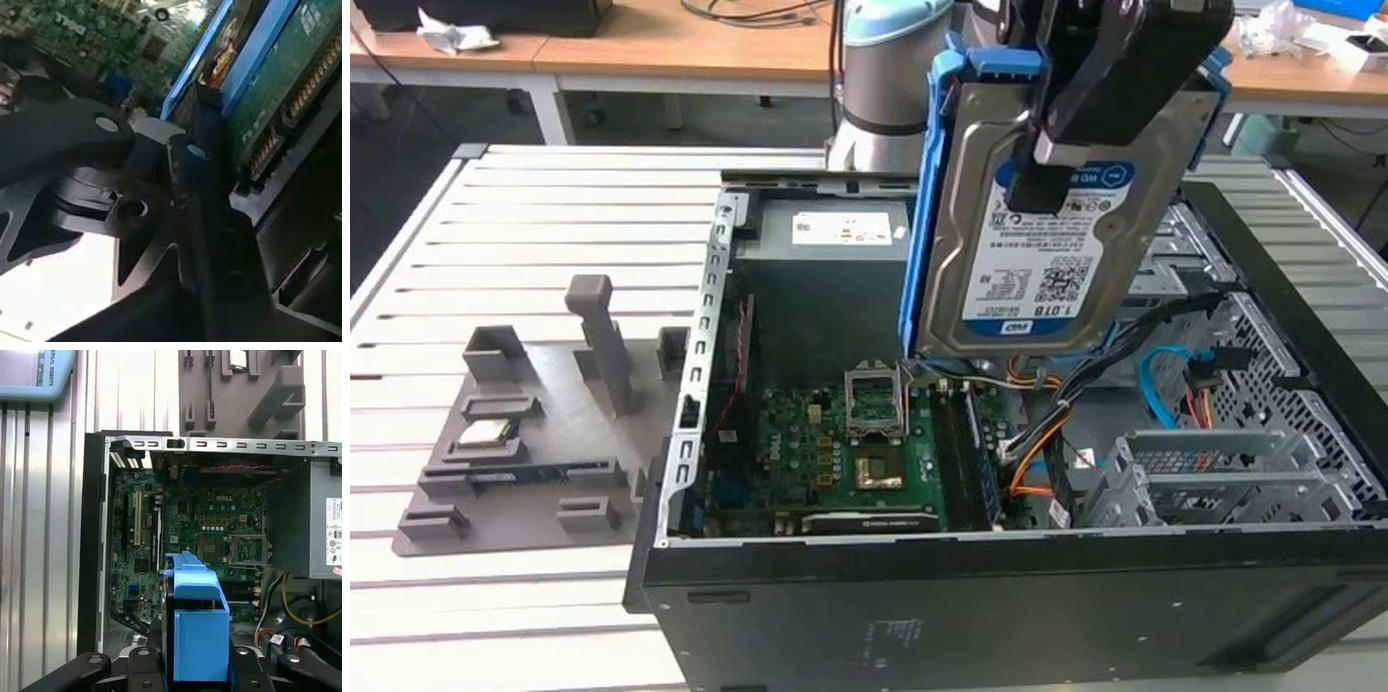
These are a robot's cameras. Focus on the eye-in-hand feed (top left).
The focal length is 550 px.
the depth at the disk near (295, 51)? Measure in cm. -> In camera coordinates, the disk near (295, 51) has a depth of 12.7 centimeters.
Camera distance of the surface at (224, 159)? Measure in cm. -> The surface at (224, 159) appears at a camera distance of 13.6 centimeters.
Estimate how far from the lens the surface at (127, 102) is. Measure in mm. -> The surface at (127, 102) has a depth from the camera of 481 millimeters.
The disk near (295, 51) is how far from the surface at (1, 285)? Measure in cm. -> The real-world distance between the surface at (1, 285) and the disk near (295, 51) is approximately 60.1 centimeters.
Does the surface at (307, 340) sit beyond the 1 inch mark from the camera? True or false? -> true
